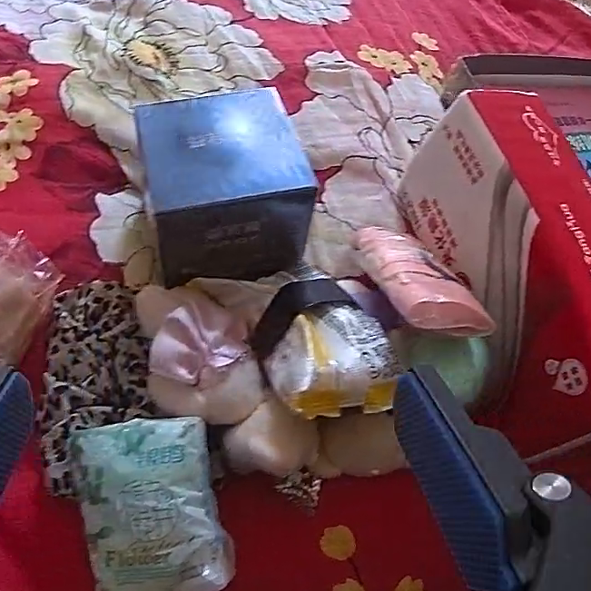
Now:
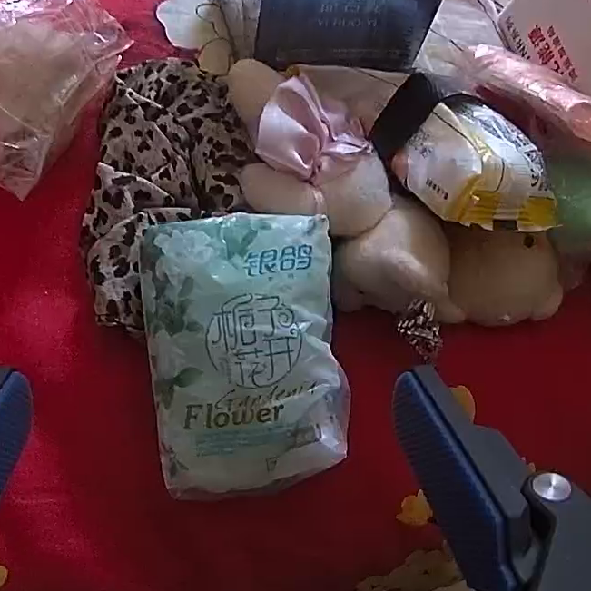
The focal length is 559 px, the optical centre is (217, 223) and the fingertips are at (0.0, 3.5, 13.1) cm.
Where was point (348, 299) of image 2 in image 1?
[236, 467]
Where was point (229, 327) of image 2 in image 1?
[128, 501]
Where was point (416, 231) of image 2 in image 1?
[279, 419]
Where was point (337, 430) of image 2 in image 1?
[219, 566]
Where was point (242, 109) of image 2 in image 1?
[146, 329]
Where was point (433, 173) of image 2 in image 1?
[284, 380]
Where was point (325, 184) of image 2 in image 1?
[207, 388]
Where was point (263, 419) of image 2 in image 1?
[158, 562]
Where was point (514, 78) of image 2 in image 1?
[380, 271]
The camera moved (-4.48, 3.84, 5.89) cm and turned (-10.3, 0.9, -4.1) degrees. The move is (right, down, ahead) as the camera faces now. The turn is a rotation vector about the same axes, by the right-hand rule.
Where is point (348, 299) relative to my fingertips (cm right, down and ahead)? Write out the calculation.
In image 1: (236, 467)
Lens distortion: large, but it mostly cancels out here
Corrected for the turn = (236, 467) rotated by (10.3, -0.9, 4.1) degrees = (213, 355)
Shift in x = 213 - 348 = -135 px
Pixels from centre = 213 - 217 = -4 px
Depth = (focal length · move right - pixels from centre · move ahead) / shift = (559 · (-4.48) - (-4) · 5.89) / (-135) = (-2504.32 - (-23.56)) / (-135) = -2480.76 / (-135) = 18.4 cm
Right of the camera = (x - centre x) · depth / focal length = (348 - 217) · 18.4 / 559 = 4.3 cm
Down from the camera = (y - centre y) · depth / focal length = (299 - 223) · 18.4 / 559 = 2.5 cm
Offset = (right, down, depth) - fingertips = (4.3, 2.5, 18.4) - (0.0, 3.5, 13.1) = (4.3, -1.0, 5.3) cm
Between the fingers? no
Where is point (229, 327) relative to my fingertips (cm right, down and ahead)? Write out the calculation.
In image 1: (128, 501)
Lens distortion: too large to triangulate
Estimated depth ≈ 14.1 cm
Right of the camera = (x - centre x) · depth / focal length = (229 - 217) · 14.1 / 559 = 0.3 cm
Down from the camera = (y - centre y) · depth / focal length = (327 - 223) · 14.1 / 559 = 2.6 cm
Offset = (right, down, depth) - fingertips = (0.3, 2.6, 14.1) - (0.0, 3.5, 13.1) = (0.3, -0.9, 1.0) cm
Between the fingers? maybe
